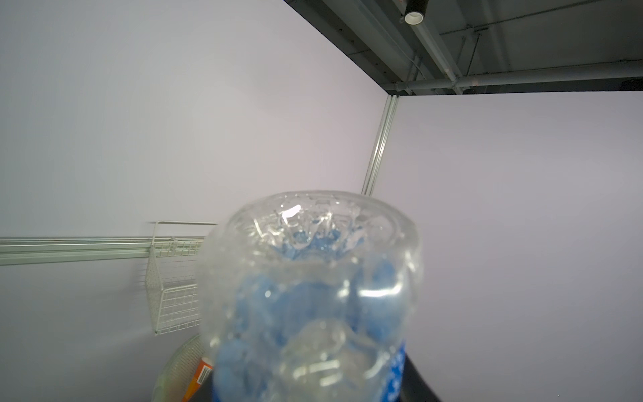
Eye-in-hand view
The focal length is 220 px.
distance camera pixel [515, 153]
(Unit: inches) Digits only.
24
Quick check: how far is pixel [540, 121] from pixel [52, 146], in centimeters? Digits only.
102
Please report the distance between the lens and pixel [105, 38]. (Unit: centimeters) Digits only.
35
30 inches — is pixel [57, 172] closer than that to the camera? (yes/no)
Yes.
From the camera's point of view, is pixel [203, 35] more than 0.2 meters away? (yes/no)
Yes.
